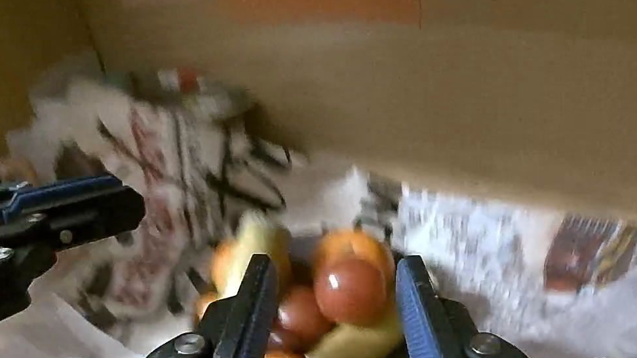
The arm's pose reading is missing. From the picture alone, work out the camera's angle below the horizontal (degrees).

approx. 30°

